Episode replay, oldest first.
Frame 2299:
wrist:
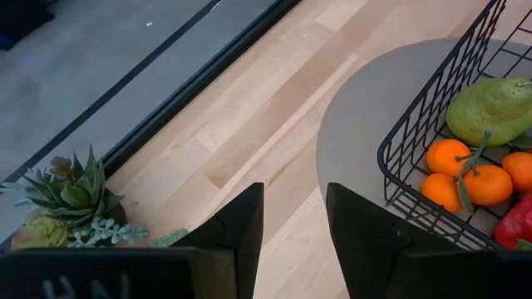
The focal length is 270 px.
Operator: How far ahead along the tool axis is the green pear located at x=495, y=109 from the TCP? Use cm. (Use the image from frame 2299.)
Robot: 17.3 centimeters.
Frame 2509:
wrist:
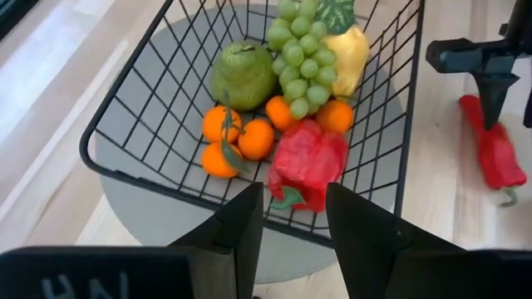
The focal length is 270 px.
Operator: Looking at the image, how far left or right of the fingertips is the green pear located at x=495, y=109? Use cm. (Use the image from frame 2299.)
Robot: 22.0 centimeters right.
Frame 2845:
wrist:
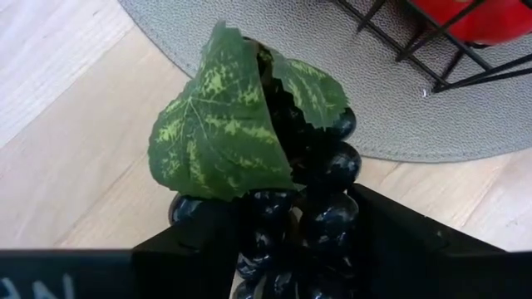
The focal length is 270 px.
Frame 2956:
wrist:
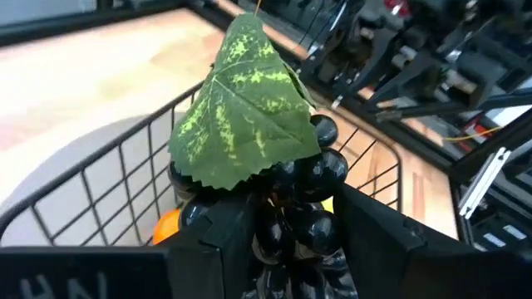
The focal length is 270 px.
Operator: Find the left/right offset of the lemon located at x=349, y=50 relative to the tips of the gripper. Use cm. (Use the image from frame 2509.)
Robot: 8.3 centimeters right.
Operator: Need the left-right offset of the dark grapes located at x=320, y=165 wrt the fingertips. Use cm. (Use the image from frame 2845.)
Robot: 0.6 centimeters right.
